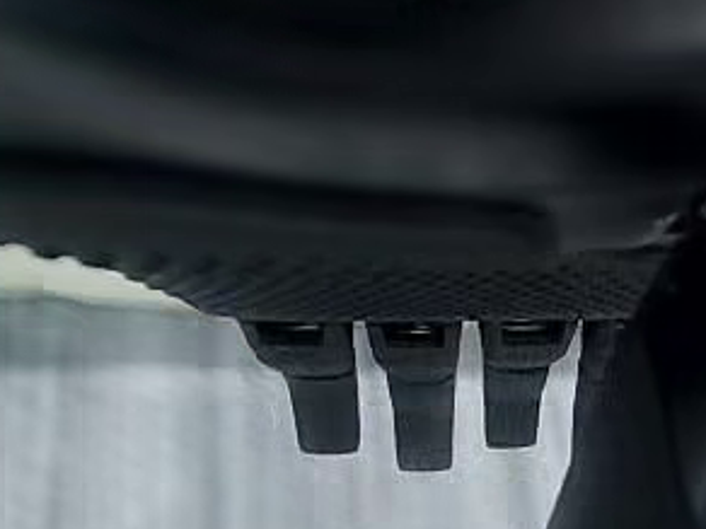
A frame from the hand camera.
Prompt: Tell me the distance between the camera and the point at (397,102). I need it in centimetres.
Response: 5.6 centimetres.

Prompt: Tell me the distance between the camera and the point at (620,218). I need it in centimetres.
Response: 6.4 centimetres.

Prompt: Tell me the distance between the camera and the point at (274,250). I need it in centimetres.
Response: 7.1 centimetres.

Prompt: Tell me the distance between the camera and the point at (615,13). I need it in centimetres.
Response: 4.9 centimetres.

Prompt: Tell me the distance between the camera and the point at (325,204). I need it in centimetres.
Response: 6.4 centimetres.

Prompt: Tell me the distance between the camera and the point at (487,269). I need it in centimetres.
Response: 7.5 centimetres.

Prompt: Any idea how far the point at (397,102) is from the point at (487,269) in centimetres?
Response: 2.4 centimetres.

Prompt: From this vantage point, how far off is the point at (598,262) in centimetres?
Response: 7.2 centimetres.

